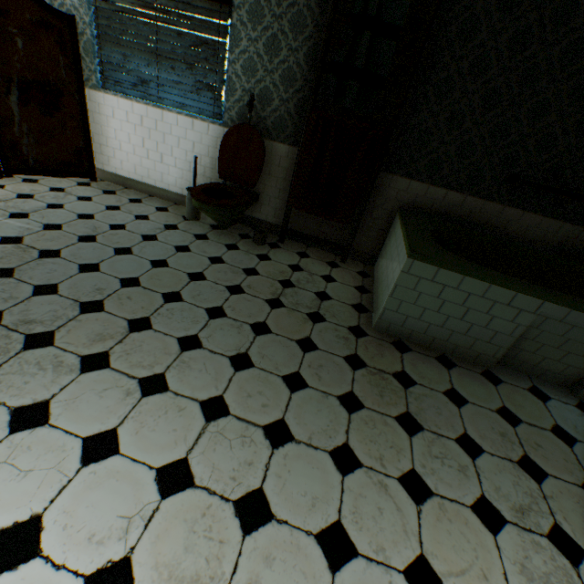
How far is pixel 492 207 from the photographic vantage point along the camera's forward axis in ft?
11.0

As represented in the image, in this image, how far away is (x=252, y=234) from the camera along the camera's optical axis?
401 centimetres

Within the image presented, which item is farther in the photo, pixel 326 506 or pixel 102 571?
pixel 326 506

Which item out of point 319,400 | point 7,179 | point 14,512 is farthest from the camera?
point 7,179

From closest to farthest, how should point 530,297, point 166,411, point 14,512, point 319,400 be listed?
point 14,512
point 166,411
point 319,400
point 530,297

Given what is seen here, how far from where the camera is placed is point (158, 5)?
323 cm

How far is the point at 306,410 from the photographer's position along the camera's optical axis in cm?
190

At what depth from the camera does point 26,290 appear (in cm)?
222

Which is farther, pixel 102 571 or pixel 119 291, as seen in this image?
pixel 119 291

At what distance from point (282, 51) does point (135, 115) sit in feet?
6.92

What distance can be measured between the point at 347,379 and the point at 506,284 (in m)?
1.47

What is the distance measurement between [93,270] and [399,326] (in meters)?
2.82

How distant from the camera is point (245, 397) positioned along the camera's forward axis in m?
1.88

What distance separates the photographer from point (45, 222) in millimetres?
3090

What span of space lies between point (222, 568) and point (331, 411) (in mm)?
985

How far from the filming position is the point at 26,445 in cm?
139

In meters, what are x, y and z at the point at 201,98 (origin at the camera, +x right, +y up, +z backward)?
(-1.12, 2.39, -3.60)

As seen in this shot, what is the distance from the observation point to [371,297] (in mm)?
3309

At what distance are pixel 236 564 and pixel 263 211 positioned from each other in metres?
3.63

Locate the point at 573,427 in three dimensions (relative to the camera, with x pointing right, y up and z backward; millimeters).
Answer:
(2233, -1075, -2316)

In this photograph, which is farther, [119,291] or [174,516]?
[119,291]

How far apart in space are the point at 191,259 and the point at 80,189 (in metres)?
2.27

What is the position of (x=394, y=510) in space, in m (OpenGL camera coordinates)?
(0.53, -1.14, -1.52)
